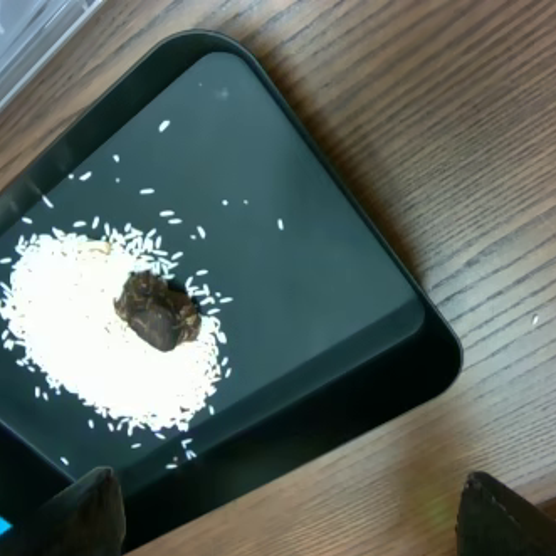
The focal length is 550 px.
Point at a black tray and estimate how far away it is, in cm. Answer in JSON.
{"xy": [343, 363], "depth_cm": 29.3}
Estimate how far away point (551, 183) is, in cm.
24.2
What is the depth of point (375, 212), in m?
0.253
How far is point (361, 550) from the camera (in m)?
0.369
